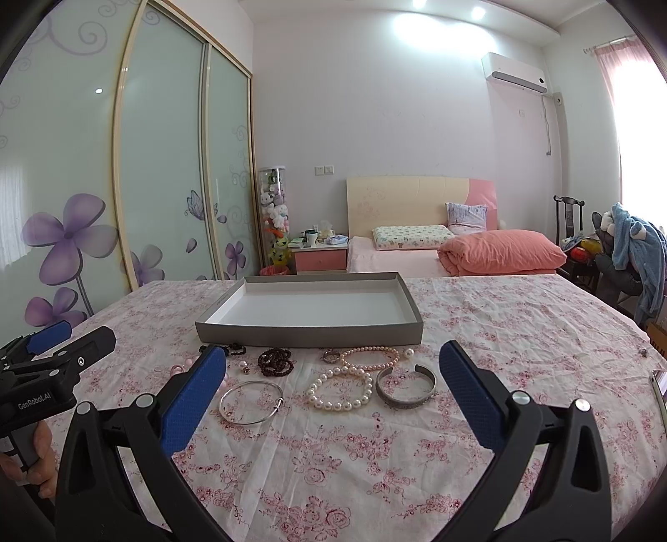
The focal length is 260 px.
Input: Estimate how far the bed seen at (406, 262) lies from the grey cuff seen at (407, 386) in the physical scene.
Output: around 143.8 centimetres
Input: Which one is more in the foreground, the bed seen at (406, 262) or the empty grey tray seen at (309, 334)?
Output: the empty grey tray
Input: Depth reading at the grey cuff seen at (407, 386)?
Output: around 25.0 centimetres
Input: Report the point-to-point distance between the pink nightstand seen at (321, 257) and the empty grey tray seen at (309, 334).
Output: around 182.8 centimetres
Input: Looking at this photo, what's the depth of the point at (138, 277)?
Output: around 94.9 centimetres
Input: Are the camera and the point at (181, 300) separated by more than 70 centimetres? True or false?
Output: false
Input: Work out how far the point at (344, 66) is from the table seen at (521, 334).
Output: around 264.1 centimetres
